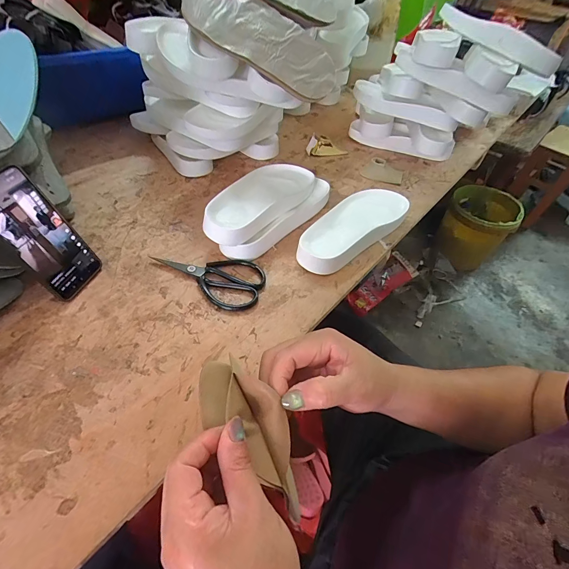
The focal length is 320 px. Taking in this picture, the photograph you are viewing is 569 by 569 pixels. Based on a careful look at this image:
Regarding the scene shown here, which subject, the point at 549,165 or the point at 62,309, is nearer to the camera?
the point at 62,309

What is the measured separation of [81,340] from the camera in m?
0.389

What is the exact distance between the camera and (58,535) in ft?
0.898

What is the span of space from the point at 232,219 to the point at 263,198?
7.6 centimetres

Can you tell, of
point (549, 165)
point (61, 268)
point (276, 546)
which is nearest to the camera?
point (276, 546)

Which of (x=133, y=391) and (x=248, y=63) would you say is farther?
(x=248, y=63)

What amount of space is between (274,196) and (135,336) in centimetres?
30.7

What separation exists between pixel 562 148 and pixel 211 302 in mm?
1883

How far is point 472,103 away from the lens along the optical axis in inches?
23.94

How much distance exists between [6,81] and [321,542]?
60.2 cm

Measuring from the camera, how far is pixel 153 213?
554 mm

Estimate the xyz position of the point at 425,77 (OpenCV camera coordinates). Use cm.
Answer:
(26.7, -39.5, 62.5)

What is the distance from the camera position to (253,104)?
1.765ft

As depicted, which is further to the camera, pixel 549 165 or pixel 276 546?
pixel 549 165

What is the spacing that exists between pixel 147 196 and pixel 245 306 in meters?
0.307

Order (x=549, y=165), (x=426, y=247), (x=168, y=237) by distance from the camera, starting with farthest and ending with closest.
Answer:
(x=549, y=165), (x=426, y=247), (x=168, y=237)

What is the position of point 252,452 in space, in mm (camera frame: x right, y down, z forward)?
(-24, 123, 238)

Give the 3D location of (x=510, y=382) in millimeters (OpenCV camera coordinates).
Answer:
(240, 104, 359)

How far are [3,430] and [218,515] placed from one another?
276mm

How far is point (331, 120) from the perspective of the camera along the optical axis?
33.48 inches

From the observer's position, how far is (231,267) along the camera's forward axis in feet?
1.583

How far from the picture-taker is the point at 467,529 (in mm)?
205

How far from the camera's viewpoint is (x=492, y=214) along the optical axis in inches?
61.04
